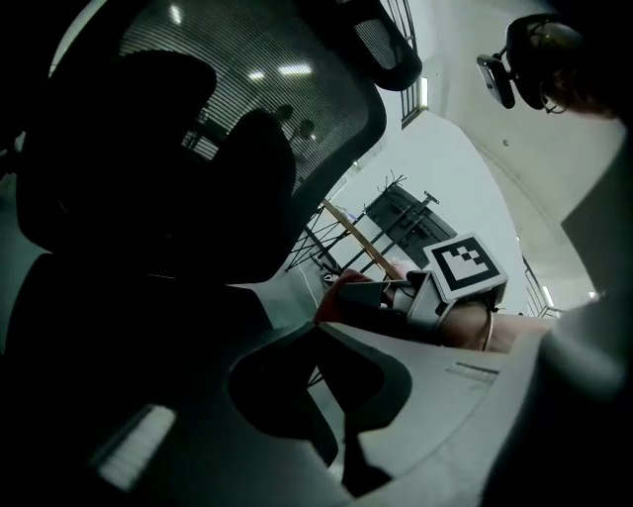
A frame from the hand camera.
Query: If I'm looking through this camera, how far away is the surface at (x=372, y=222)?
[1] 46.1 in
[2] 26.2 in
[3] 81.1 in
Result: 3
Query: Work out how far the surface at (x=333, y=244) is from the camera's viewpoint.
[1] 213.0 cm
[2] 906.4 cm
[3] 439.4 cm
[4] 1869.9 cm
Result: 1
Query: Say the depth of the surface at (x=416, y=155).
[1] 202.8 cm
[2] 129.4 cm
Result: 1
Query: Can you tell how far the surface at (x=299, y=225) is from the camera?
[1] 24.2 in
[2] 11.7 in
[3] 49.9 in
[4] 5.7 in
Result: 2
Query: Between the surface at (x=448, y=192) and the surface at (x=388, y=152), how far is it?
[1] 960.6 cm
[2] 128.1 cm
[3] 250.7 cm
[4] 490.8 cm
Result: 2
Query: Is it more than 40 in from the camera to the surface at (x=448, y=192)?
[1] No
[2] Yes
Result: 2
